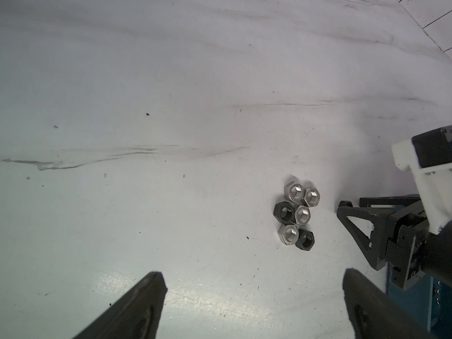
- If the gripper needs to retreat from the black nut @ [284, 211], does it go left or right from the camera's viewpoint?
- Left
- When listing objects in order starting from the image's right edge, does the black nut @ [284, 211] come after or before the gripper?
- Before
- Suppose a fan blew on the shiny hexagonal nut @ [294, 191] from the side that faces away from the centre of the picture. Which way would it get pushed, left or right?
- Left
